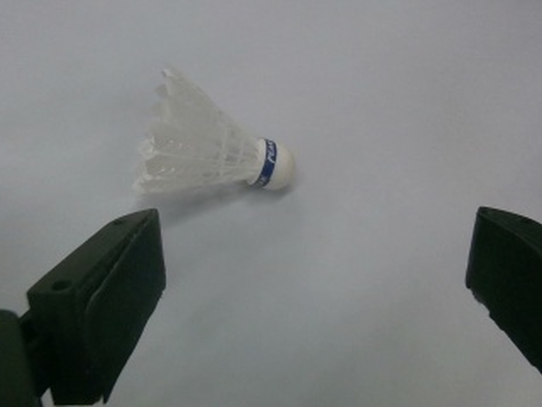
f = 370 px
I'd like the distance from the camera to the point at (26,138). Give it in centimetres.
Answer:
Approximately 19.1cm.
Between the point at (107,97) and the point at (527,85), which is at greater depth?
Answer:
The point at (527,85).
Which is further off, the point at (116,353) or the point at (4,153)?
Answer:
The point at (4,153).
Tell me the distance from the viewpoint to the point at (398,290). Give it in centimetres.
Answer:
Approximately 20.3cm.
